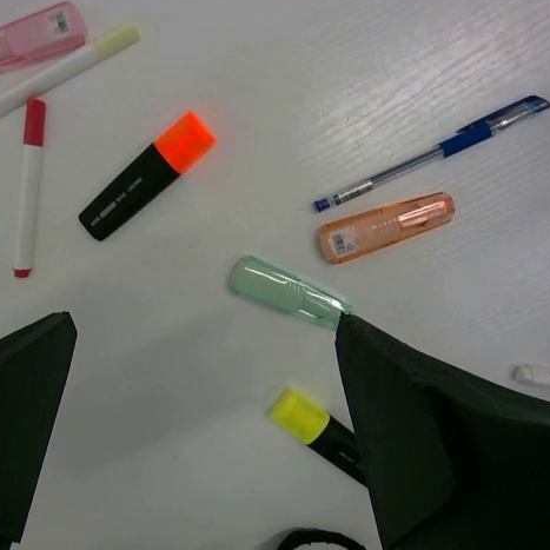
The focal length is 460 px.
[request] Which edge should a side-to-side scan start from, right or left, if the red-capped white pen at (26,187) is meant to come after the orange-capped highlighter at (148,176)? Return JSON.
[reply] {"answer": "right"}
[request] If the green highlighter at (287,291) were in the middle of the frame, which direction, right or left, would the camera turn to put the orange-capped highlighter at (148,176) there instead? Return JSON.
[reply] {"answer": "left"}
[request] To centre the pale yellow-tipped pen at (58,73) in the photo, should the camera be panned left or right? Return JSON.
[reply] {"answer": "left"}
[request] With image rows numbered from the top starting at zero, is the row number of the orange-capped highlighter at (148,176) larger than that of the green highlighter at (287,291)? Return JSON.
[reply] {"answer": "no"}
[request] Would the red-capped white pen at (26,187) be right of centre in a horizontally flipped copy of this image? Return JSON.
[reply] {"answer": "yes"}
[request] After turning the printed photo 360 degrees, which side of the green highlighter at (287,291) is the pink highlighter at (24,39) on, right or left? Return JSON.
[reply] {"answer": "left"}
